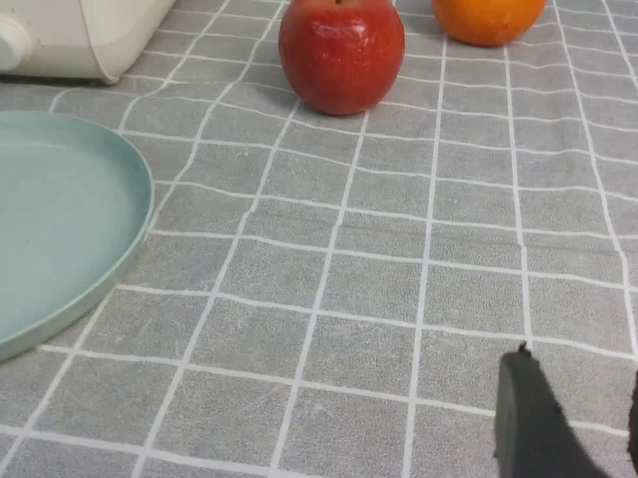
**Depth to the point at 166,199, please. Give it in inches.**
13.0 inches

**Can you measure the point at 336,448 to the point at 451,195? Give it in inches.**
6.5 inches

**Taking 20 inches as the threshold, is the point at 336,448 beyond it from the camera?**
No

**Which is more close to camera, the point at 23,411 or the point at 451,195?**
The point at 23,411

